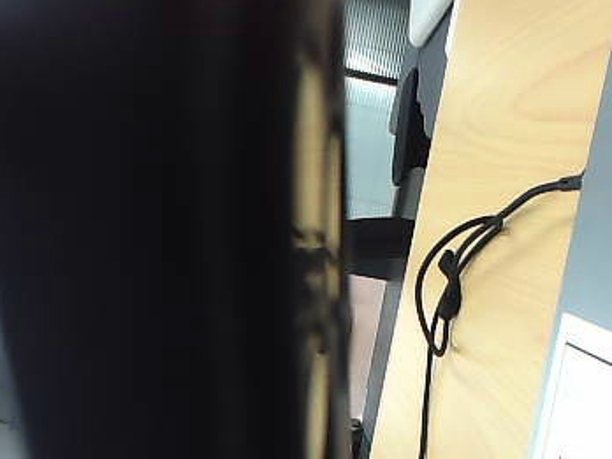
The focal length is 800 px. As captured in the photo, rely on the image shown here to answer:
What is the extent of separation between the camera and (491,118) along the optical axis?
469mm

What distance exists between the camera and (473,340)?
16.66 inches

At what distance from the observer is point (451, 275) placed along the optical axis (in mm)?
469

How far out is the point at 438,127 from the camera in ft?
2.015

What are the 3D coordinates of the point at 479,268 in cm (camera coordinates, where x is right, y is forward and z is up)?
(9.6, 43.8, -2.1)

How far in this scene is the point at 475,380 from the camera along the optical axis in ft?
1.334

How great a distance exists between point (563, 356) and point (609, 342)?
0.031m

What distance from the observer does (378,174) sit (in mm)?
5092

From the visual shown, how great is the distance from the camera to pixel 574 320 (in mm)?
246

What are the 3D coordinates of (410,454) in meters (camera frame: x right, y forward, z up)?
(0.068, 0.512, -0.148)

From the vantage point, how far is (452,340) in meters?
0.464

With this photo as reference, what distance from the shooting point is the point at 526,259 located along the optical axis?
364mm

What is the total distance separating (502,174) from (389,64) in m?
4.527

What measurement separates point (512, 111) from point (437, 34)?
3090mm

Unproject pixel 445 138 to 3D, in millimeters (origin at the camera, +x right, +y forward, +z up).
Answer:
(102, 586, 67)

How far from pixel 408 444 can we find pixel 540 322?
22.1cm
